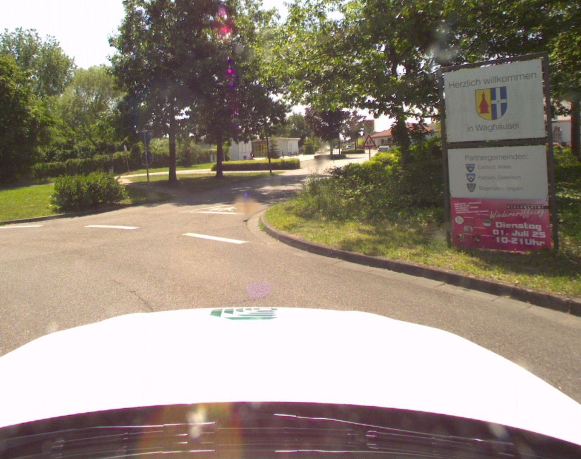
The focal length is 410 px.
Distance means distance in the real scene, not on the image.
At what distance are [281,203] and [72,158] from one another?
95.0 ft

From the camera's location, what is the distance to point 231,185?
21.0m

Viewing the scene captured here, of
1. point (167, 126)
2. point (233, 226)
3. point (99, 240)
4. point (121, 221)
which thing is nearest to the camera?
point (99, 240)

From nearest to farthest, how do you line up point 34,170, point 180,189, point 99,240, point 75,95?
1. point 99,240
2. point 180,189
3. point 34,170
4. point 75,95

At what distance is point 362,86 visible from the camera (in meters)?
12.5

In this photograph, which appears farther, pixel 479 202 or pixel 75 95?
pixel 75 95

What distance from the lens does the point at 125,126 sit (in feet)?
73.2

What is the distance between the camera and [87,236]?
26.4ft

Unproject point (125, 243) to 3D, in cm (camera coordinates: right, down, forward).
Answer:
(-299, 26, 729)

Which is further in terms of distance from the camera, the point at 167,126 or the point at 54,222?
the point at 167,126

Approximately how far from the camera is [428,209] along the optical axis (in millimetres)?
8709

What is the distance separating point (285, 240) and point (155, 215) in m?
4.78

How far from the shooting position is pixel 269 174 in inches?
1074

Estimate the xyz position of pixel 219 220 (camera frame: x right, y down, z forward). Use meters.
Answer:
(-1.79, -0.23, 10.13)

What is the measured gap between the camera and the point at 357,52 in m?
11.6

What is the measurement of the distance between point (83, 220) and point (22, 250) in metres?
3.77

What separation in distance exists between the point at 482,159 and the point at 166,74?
1710cm

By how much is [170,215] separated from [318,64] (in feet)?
22.3

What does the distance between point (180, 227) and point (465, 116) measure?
6.00m

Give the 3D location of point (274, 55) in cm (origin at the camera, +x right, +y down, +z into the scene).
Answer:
(-40, -427, 977)

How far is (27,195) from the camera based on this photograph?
1728cm

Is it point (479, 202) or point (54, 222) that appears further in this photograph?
point (54, 222)

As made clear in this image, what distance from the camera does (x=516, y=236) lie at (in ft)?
20.0
